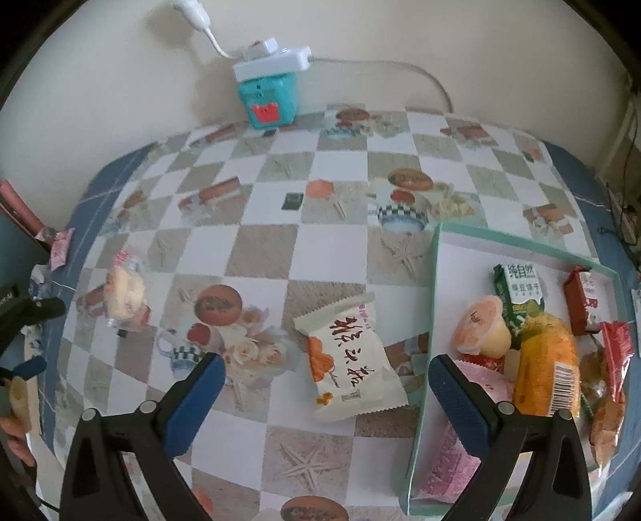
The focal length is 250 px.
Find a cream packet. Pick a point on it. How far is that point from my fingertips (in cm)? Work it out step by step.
Where the fingertips would meet: at (327, 350), depth ≈ 12.9 cm
Cream packet: at (352, 373), depth ≈ 15.7 cm
Forward = object depth − fingertip depth = 15.7 − 12.9 = 2.8 cm
Right of the fingertips ≈ 1.7 cm
Down from the fingertips ≈ 2.4 cm
Straight-line distance = √(forward² + right² + down²) = √(2.8² + 1.7² + 2.4²) = 4.1 cm
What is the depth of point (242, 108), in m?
0.354
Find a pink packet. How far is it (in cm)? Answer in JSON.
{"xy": [455, 467], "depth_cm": 10.6}
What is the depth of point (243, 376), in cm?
18.1
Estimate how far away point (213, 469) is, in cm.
14.6
